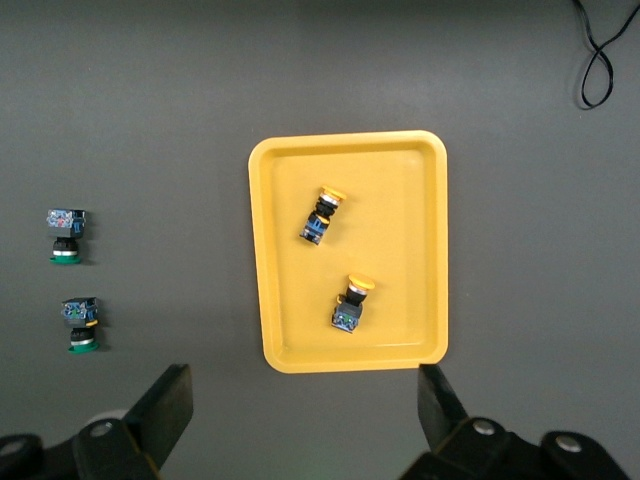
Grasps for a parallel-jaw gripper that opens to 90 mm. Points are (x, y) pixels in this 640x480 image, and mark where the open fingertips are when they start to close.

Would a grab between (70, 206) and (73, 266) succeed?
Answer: Yes

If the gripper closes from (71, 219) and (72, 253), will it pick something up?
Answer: No

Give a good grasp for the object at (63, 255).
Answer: [[70, 206], [70, 266]]

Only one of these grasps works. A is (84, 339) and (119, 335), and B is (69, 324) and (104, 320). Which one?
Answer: B

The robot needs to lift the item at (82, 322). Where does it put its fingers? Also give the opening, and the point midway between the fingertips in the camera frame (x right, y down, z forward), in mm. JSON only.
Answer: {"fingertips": [[66, 329], [109, 321]], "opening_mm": 70, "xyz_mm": [-356, 128, 583]}

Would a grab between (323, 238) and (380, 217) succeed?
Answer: No

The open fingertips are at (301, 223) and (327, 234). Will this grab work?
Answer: Yes

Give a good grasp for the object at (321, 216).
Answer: [[306, 206], [337, 222]]

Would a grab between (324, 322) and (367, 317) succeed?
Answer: Yes

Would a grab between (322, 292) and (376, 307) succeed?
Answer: Yes

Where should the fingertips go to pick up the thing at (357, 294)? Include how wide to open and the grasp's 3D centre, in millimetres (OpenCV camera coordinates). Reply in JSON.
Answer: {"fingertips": [[331, 291], [368, 306]], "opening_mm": 58, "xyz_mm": [40, 84, 565]}

